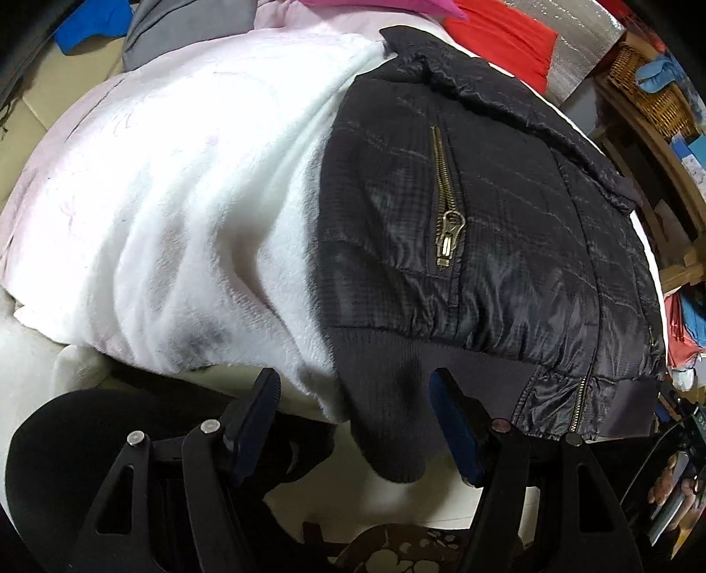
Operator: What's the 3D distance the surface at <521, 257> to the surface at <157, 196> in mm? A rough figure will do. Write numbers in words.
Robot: two hundred forty-four millimetres
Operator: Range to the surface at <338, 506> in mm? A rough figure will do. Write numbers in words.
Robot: four hundred seventy-five millimetres
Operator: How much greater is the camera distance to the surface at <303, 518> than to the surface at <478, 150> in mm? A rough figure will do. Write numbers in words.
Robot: two hundred sixty-one millimetres
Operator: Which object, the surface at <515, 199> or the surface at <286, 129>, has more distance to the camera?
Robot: the surface at <515, 199>
